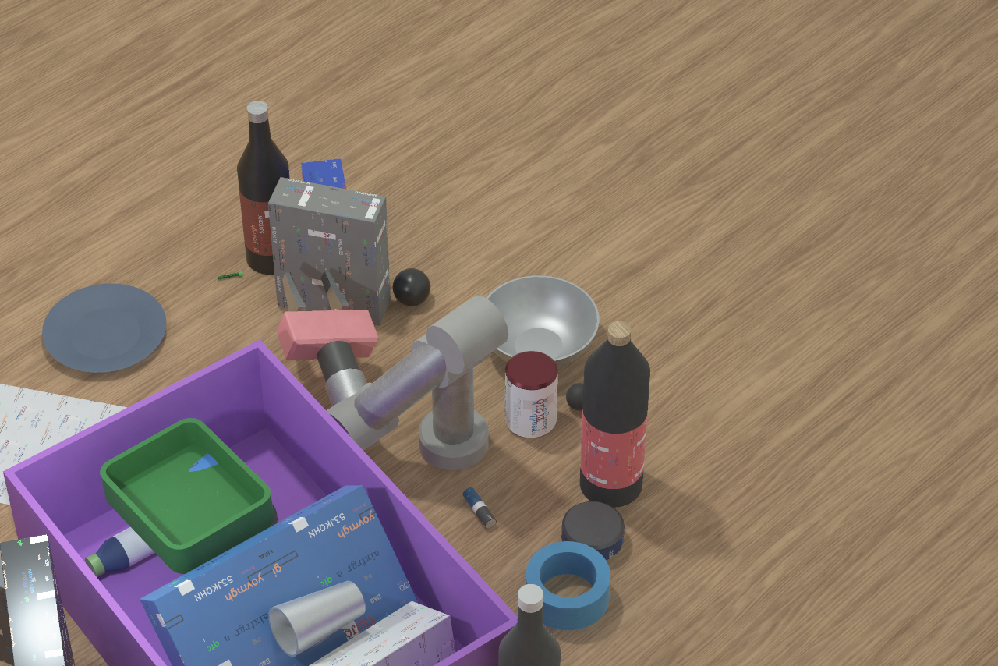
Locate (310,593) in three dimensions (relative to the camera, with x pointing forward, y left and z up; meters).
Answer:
(3.081, 0.239, -0.331)

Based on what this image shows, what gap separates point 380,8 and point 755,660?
1455 millimetres

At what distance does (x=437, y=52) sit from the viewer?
4038 millimetres

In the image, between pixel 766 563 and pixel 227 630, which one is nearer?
pixel 227 630

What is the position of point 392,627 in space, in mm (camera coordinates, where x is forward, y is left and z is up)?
(3112, 136, -377)

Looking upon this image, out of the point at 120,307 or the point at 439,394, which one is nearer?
the point at 439,394

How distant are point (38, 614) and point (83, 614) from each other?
0.306m

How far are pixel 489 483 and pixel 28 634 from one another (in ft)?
2.571

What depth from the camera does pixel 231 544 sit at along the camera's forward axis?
3.140 m

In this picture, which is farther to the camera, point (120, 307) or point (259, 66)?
point (259, 66)

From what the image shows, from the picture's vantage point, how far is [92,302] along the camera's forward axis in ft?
11.887

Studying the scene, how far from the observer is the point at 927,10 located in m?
4.117

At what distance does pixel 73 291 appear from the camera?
3653 mm

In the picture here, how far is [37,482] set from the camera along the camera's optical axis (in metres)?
3.225

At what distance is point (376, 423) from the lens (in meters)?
3.328

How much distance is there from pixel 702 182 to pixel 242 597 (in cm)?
114.2

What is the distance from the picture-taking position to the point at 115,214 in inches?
148.38
